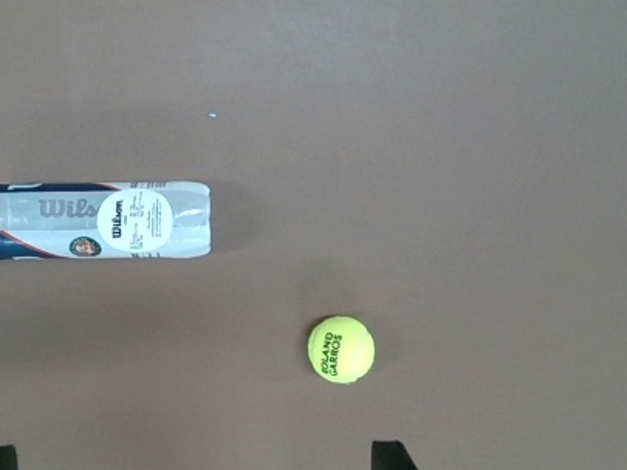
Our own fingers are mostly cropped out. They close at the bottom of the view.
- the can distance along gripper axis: 398 mm
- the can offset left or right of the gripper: left: 80 mm
